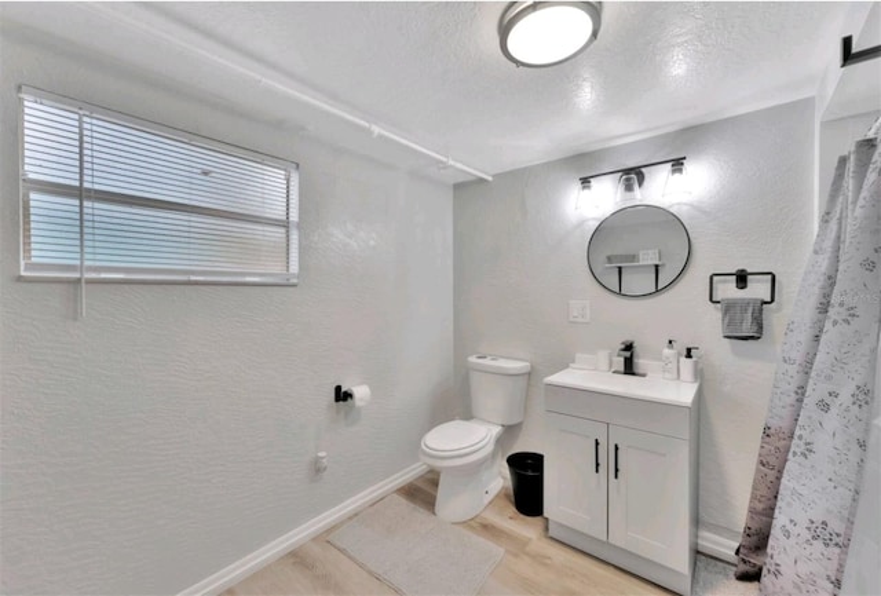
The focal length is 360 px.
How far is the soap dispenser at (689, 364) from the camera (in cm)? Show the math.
Endpoints: (689, 346), (688, 382)
Physical size ≈ 18.2 cm
Size in pixels = √((689 - 688)² + (382 - 346)²) = 36 px
Depth = focal length × physical size / size in pixels = 360 × 18.2 / 36 = 182.0 cm
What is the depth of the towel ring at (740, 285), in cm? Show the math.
Endpoints: (708, 285), (775, 287)
Physical size ≈ 32.2 cm
Size in pixels = √((775 - 708)² + (287 - 285)²) = 67 px
Depth = focal length × physical size / size in pixels = 360 × 32.2 / 67 = 173.0 cm
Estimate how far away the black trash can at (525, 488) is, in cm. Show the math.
Endpoints: (525, 451), (525, 515)
Physical size ≈ 37.8 cm
Size in pixels = 515 - 451 = 64 px
Depth = focal length × physical size / size in pixels = 360 × 37.8 / 64 = 212.6 cm
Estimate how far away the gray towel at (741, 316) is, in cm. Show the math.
Endpoints: (720, 318), (763, 318)
Physical size ≈ 19.8 cm
Size in pixels = 763 - 720 = 43 px
Depth = focal length × physical size / size in pixels = 360 × 19.8 / 43 = 165.8 cm
